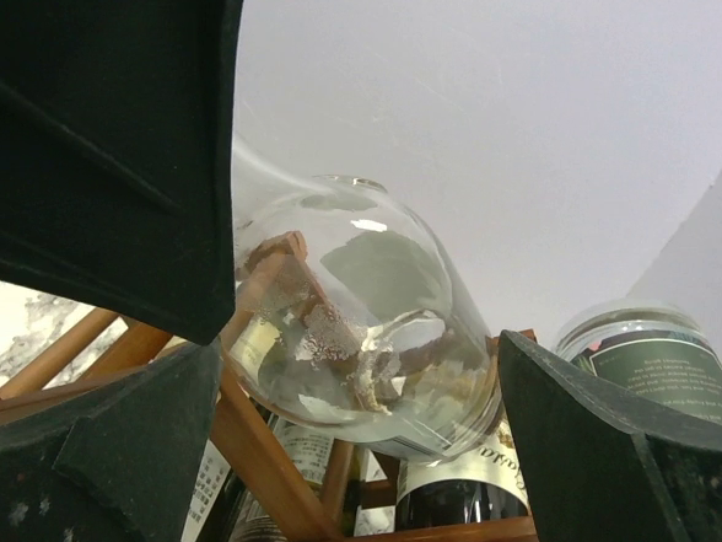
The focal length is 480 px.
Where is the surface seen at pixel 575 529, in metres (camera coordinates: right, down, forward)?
(0.040, 0.048, 0.087)

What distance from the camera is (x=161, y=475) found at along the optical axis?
0.352 ft

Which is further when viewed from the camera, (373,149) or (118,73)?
(373,149)

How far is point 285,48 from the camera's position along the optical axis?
501 millimetres

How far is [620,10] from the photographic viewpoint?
1.561 ft

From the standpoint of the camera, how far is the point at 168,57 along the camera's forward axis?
0.083 m

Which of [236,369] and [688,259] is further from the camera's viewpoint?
[688,259]

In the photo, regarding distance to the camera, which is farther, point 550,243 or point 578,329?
point 550,243

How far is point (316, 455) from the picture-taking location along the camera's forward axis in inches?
11.33

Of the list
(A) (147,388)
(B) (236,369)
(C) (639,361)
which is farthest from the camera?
(C) (639,361)

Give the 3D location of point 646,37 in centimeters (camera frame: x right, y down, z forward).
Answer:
(29.5, -24.2, 48.8)

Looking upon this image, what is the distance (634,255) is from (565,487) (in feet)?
2.019

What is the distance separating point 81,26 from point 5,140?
2.0cm

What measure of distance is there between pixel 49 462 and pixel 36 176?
0.044 metres

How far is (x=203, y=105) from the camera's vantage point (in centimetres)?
9.0

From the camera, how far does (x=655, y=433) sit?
0.068 m

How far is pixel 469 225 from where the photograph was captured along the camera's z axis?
0.596 m

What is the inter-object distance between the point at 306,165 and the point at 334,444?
0.372m

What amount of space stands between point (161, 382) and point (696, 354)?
0.262 meters

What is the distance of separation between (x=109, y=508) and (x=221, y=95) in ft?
0.255

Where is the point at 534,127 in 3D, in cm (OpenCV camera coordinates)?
(19.5, -16.1, 53.5)

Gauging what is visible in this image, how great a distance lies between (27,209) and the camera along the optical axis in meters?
0.079

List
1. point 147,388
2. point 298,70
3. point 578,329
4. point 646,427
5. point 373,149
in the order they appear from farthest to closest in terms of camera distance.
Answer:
point 373,149, point 298,70, point 578,329, point 147,388, point 646,427
